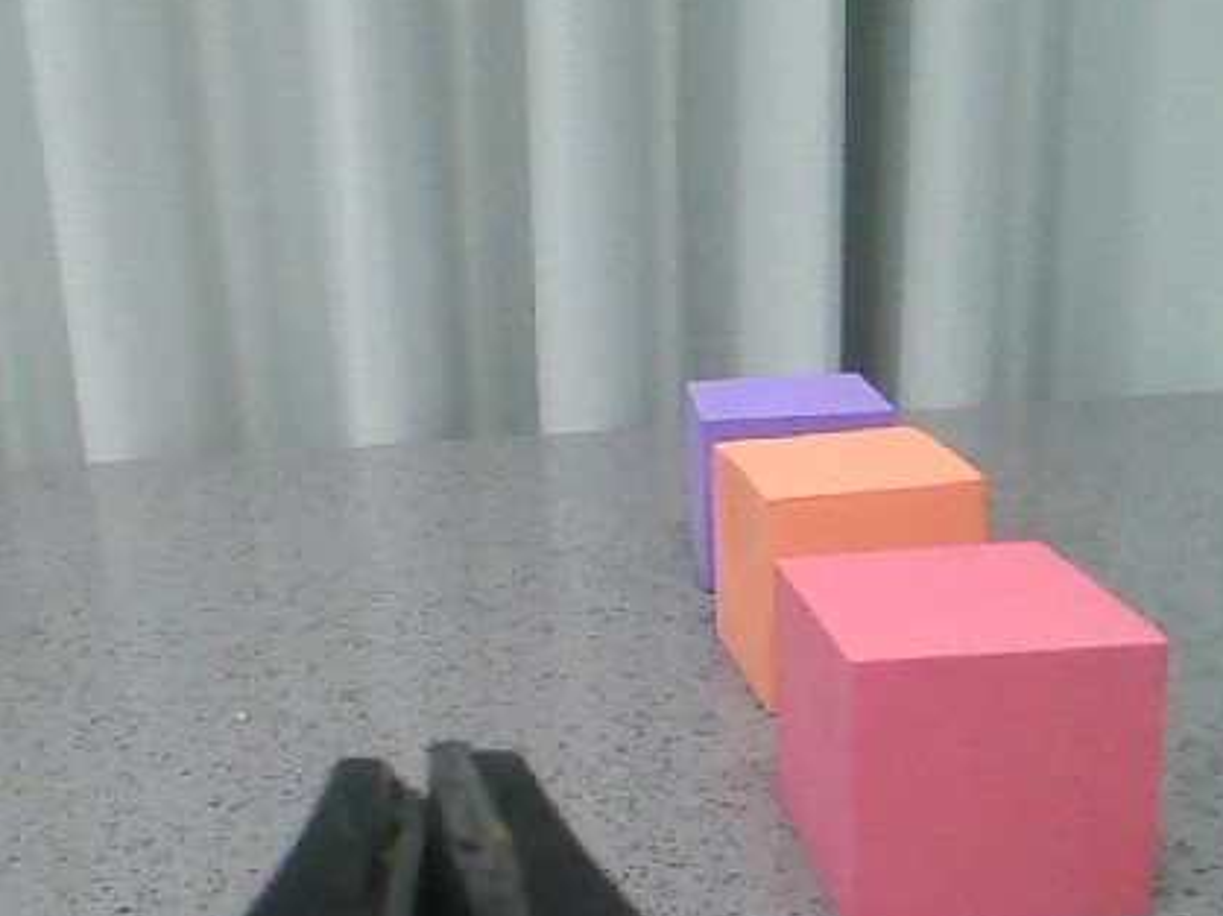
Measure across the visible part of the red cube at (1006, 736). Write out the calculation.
Physical span ~ 7.9 cm
Opposite edges: (781, 741), (1161, 733)
Apparent span = sqrt((1161 - 781)**2 + (741 - 733)**2) = 380 px
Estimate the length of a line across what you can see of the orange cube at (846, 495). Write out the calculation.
Physical span ~ 7.5 cm
Opposite edges: (718, 601), (922, 434)
Apparent span = sqrt((922 - 718)**2 + (601 - 434)**2) = 264 px
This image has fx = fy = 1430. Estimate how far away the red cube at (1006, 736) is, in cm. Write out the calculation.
Depth = focal length * physical span / apparent span = 1430 * 7.9 / 380 = 29.7 cm
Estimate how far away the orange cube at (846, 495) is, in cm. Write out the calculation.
Depth = focal length * physical span / apparent span = 1430 * 7.5 / 264 = 40.6 cm
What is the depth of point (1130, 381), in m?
0.71
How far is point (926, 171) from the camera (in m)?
0.68
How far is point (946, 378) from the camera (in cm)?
69.9
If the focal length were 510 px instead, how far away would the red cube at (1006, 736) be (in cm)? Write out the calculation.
Depth = focal length * physical span / apparent span = 510 * 7.9 / 380 = 10.6 cm
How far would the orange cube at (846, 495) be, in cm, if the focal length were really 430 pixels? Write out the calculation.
Depth = focal length * physical span / apparent span = 430 * 7.5 / 264 = 12.2 cm
